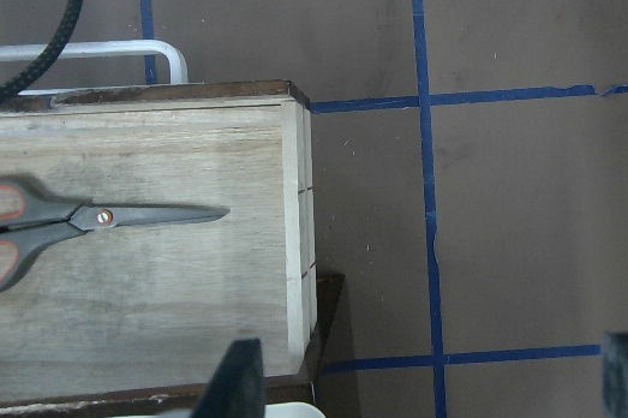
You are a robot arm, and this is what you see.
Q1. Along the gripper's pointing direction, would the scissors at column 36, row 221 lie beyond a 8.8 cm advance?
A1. Yes

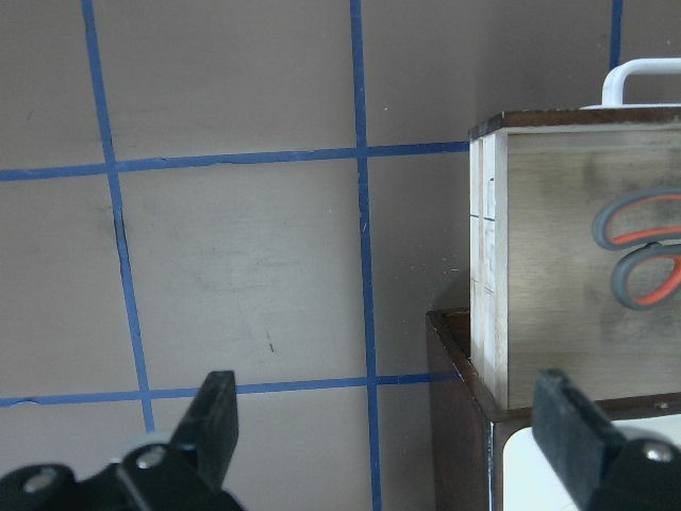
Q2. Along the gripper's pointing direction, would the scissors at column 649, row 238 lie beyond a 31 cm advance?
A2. No

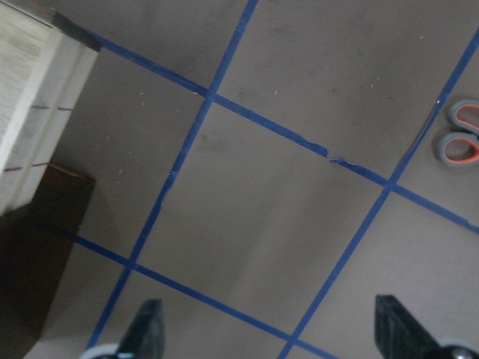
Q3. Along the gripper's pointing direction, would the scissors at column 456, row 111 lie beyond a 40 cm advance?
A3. No

